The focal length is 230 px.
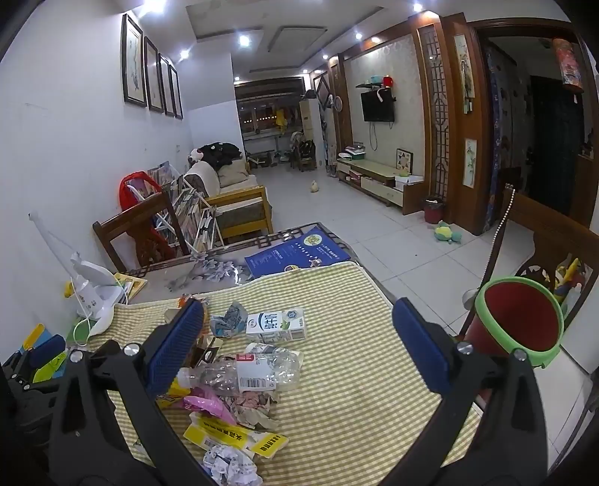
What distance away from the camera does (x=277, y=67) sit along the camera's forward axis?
148.64 inches

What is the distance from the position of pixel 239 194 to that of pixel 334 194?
1.725m

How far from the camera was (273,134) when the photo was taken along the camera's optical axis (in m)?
5.728

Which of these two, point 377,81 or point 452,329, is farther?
point 377,81

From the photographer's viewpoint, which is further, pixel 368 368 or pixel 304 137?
pixel 304 137

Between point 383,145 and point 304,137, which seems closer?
point 383,145

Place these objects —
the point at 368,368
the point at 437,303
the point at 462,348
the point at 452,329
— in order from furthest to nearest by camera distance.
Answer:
the point at 437,303 → the point at 452,329 → the point at 368,368 → the point at 462,348

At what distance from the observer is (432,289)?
139.2 cm

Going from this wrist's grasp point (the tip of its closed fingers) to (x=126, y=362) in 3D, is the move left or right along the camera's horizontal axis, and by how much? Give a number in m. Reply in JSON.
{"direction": "left", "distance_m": 0.061}

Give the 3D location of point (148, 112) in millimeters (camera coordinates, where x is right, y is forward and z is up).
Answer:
(-1208, 1385, 993)

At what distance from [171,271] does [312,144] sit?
15.351ft

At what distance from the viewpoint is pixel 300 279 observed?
550 millimetres

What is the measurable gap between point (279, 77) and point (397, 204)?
4179 millimetres

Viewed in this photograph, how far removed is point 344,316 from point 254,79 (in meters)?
5.474

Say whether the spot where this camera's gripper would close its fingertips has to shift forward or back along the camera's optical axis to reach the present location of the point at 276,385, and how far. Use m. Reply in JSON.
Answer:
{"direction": "forward", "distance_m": 0.123}

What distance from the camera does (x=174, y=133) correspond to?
2143 millimetres

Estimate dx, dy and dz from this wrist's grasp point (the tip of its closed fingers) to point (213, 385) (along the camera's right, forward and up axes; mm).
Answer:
(-115, 119, -169)

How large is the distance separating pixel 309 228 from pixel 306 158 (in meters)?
4.424

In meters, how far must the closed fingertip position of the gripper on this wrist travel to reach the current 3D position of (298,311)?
0.308

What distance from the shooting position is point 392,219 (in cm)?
240.9

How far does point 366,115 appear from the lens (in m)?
3.067

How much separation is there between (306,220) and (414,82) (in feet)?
7.036

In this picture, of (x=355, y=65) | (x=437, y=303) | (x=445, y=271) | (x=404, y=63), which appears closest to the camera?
(x=437, y=303)

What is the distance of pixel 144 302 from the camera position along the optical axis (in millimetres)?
536

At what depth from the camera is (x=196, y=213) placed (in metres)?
1.590

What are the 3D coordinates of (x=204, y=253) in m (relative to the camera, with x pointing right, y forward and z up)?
(-0.322, 0.751, -0.064)

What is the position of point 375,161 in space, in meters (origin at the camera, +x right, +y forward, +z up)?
(1.206, 3.331, 1.144)
